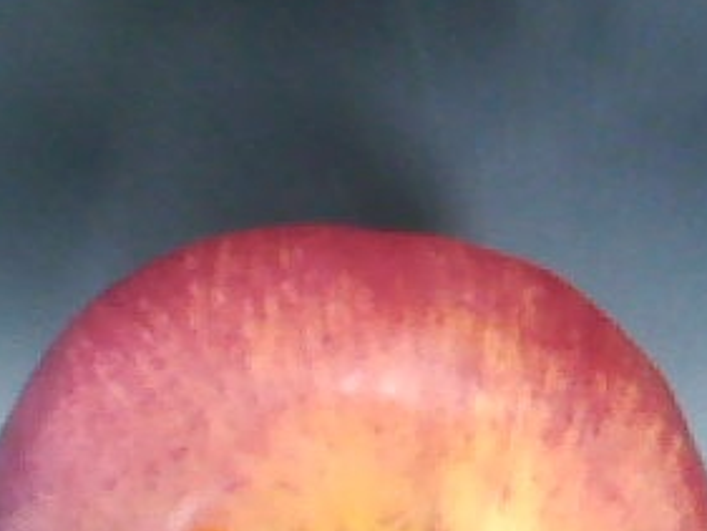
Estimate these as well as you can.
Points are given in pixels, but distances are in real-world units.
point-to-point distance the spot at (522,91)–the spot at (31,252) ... 2.7 in
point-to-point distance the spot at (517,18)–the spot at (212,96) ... 1.6 in
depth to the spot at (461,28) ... 6.3 in
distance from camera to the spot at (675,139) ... 6.5 in
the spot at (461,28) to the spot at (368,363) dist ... 2.7 in
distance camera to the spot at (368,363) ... 4.1 in
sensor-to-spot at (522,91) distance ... 6.4 in
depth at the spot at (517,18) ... 6.3 in
